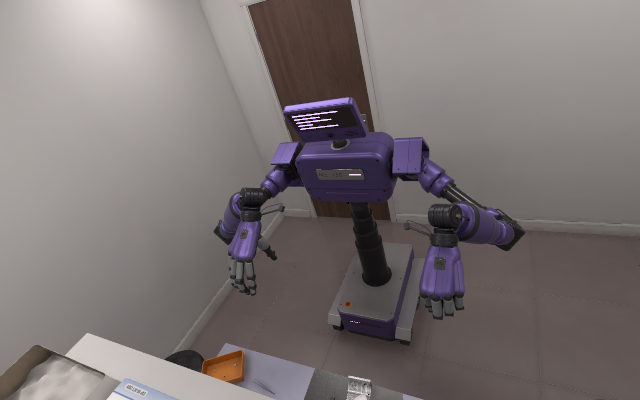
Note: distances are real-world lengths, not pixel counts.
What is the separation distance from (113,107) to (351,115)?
1.515 m

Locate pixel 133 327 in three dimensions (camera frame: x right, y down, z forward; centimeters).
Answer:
(-120.9, 82.7, 221.9)

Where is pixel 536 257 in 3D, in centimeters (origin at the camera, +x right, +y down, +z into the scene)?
(156.8, 41.6, 247.8)

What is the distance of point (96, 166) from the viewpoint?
6.518 feet

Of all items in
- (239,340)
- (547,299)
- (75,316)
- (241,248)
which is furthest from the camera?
(239,340)

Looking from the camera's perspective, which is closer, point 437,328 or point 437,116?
point 437,328

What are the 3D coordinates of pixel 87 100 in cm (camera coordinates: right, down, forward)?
(-131.4, -56.2, 193.4)

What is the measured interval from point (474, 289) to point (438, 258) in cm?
153.6

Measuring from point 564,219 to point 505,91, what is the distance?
1114 mm

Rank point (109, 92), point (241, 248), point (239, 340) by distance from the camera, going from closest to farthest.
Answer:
point (241, 248) < point (109, 92) < point (239, 340)

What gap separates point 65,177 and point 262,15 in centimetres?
169.2

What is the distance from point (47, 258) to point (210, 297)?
125.9cm

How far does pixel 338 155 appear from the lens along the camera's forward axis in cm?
168.5

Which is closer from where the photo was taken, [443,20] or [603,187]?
[443,20]

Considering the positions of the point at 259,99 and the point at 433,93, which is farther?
the point at 259,99

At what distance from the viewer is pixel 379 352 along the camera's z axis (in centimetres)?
219.6

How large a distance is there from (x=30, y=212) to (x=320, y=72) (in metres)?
1.991

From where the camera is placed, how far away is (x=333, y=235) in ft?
10.729

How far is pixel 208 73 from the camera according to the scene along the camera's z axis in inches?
107.49

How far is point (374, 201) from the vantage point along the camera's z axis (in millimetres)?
1803

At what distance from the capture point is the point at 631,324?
1947 millimetres

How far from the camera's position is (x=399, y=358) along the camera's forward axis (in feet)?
6.989

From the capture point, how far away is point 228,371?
1444 mm
